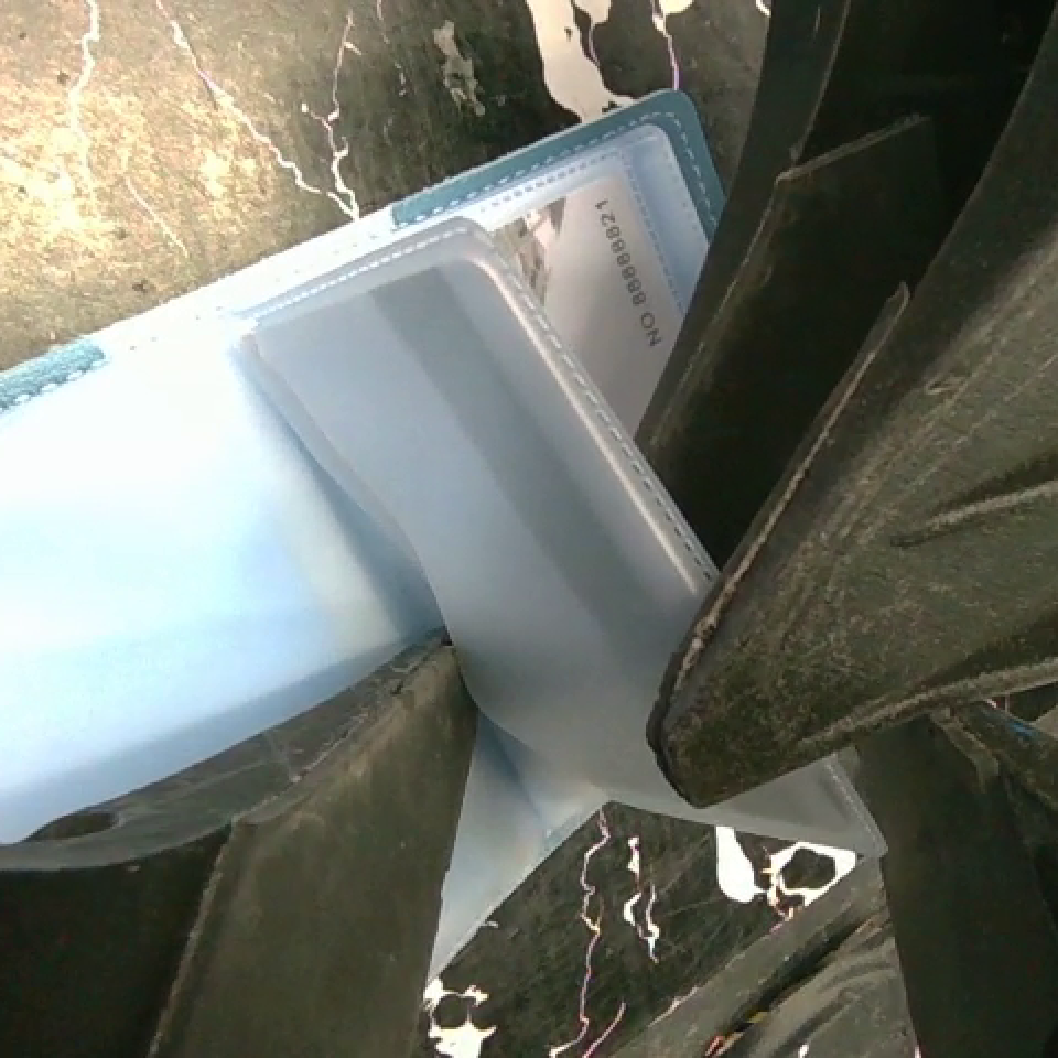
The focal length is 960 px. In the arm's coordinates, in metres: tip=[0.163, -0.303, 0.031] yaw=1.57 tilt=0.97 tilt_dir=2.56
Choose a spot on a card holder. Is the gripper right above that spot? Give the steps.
Card holder: at (91, 598)
Going straight down, the gripper lands at: (578, 627)
Error right in the image ≈ -0.074 m
Error up in the image ≈ 0.014 m
Image right, in the arm's axes = (cos(yaw), sin(yaw)) = (cos(1.57), sin(1.57)) = (0.001, 1.000)
Image up, in the arm's axes = (-sin(yaw), cos(yaw)) = (-1.000, 0.001)
Move = error right × image right + error up × image up = -0.074 × (0.001, 1.000) + 0.014 × (-1.000, 0.001) = (-0.014, -0.074) m
Goal = tip + move = (0.163, -0.303) + (-0.014, -0.074) = (0.149, -0.377) m
Distance to move = √((-0.014)² + (-0.074)²) = 0.075 m
Lined up (within 0.02 m)? 0.075 ≥ 0.02, so no
